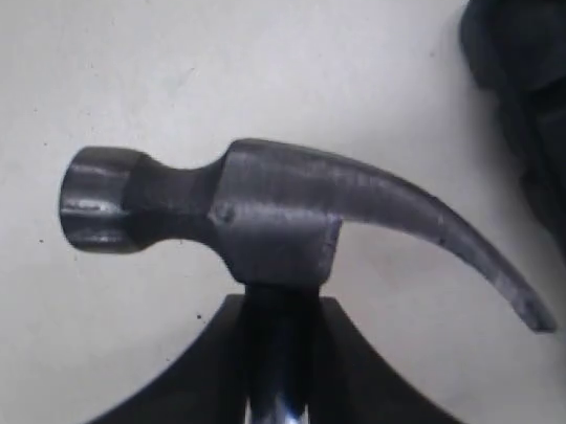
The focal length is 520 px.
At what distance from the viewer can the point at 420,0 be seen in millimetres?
167

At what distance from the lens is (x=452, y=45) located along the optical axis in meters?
0.17

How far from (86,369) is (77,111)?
9.6cm

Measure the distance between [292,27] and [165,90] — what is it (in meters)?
0.05

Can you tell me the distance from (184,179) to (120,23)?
0.336 feet

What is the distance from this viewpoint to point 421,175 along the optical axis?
6.97 inches

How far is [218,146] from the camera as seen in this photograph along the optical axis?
179 millimetres

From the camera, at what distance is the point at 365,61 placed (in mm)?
172

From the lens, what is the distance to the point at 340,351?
0.09 m

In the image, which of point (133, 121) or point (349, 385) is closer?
point (349, 385)

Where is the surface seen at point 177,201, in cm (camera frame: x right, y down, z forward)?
(-1.9, -0.2, 9.4)

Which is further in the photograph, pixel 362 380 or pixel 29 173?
pixel 29 173

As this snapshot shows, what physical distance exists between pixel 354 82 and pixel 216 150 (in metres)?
0.05

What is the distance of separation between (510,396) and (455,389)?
0.02 metres

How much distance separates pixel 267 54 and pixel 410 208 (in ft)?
0.30

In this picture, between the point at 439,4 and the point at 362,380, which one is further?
the point at 439,4

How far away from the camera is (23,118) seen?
181 millimetres

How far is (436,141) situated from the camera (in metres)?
0.17

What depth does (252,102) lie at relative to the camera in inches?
6.93

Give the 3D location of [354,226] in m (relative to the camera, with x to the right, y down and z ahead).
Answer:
(0.025, 0.005, 0.181)

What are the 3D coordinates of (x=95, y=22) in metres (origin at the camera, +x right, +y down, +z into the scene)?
(-0.063, -0.064, 0.174)
